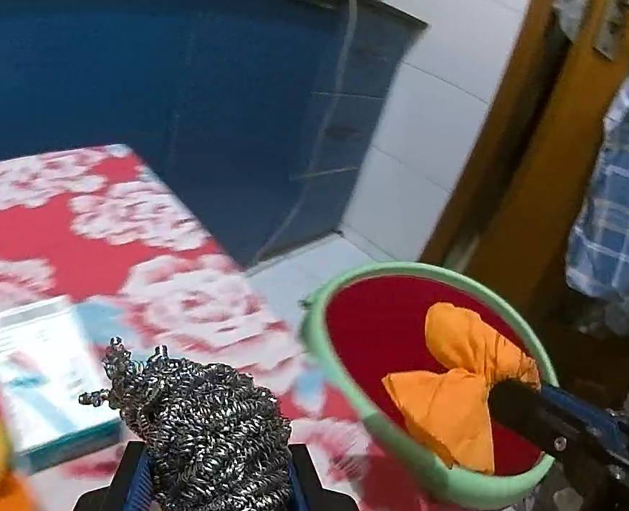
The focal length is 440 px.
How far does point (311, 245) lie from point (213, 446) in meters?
1.323

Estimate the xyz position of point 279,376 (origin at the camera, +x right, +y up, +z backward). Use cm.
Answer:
(-1.9, -6.8, -24.4)

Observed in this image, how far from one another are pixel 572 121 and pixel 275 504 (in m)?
0.831

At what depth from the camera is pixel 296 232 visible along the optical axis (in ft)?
4.237

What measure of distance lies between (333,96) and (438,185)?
0.433 metres

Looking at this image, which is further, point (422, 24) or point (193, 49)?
point (422, 24)

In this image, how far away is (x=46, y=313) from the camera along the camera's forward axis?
0.198 meters

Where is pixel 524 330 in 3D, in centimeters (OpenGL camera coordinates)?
(21.0, -6.3, -40.0)

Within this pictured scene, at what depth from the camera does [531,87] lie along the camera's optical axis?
1.055 m

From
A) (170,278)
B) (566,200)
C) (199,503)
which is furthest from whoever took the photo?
(566,200)

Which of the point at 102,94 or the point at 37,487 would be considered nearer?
the point at 37,487

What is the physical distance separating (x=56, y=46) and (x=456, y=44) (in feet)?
3.382

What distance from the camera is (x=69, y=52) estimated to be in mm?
497

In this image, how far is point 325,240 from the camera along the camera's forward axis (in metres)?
1.477

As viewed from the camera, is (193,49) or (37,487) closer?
(37,487)

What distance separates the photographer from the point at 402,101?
1270 millimetres

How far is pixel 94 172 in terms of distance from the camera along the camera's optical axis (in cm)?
37.3

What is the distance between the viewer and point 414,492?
20.9cm

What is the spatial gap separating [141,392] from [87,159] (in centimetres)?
35.1

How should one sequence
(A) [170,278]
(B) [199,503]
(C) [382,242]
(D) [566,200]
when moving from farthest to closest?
1. (C) [382,242]
2. (D) [566,200]
3. (A) [170,278]
4. (B) [199,503]

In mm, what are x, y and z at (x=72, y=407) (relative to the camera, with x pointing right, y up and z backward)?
(-103, -63, -161)

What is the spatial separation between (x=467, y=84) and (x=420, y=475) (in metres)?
1.164

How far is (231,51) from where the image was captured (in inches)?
28.79
